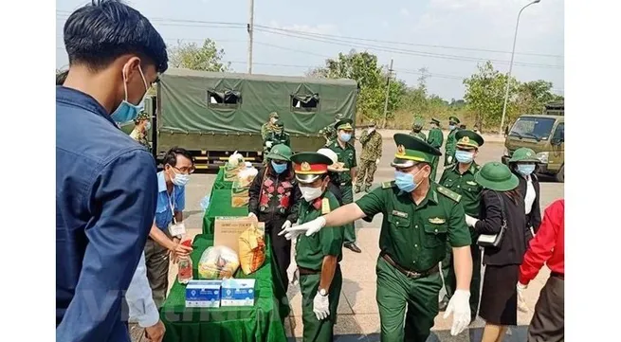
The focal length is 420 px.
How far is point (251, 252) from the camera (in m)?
2.383
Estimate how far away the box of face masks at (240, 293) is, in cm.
198.9
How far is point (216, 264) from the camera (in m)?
2.266
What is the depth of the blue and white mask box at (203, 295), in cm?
193.8
